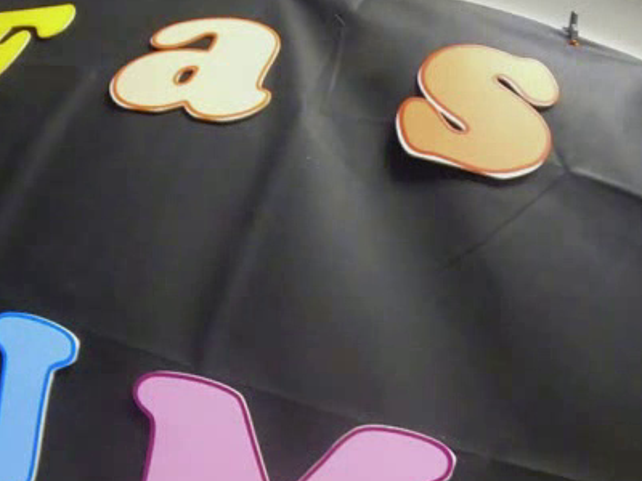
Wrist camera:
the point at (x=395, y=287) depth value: 57.5 cm
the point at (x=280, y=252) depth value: 58.7 cm
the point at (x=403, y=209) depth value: 62.1 cm
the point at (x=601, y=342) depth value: 54.2 cm
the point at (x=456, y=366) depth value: 53.7 cm
